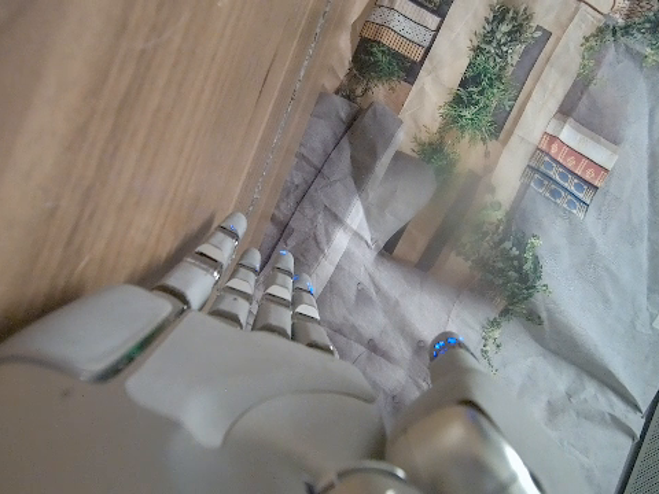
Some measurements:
Compute the depth of the surface at (418, 320) in camera coordinates. -> 60.2 cm.
Taking depth into account, what's the distance between the surface at (457, 61) and the surface at (500, 236)? -> 30.3 cm.
What depth would a depth sensor at the camera report for the surface at (493, 176)? -> 59.6 cm.
I want to know how far the surface at (382, 335) is from the camera. -> 58.3 cm.
